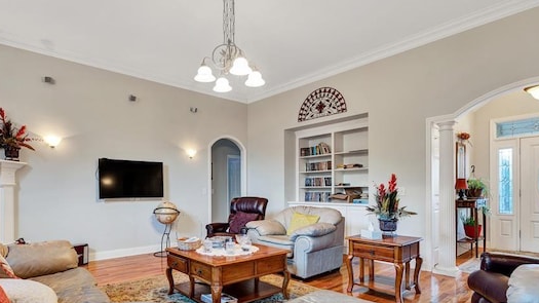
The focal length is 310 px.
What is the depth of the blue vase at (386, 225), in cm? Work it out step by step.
Edges: (378, 225), (397, 225)
Actual span ≈ 20.0 cm
Apparent span = 397 − 378 = 19 px
Depth = focal length × actual span / apparent span = 310 × 20.0 / 19 = 326.3 cm
